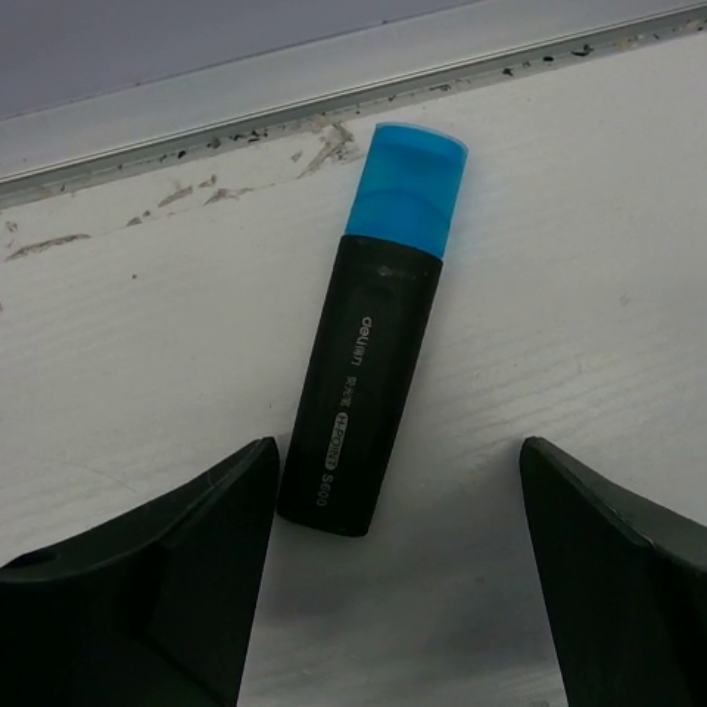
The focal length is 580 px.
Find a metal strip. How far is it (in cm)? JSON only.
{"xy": [363, 89], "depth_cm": 17.5}
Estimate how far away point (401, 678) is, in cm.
14.5
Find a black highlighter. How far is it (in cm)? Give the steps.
Position in the image: (363, 383)
Opposite edges: (321, 529), (423, 129)
Size in pixels = √((423 − 321)² + (529 − 129)²) = 413 px
Real size ≈ 10.6 cm
Depth = focal length × real size / size in pixels = 580 × 10.6 / 413 = 14.9 cm
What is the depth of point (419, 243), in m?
0.146
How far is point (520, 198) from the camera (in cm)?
16.4
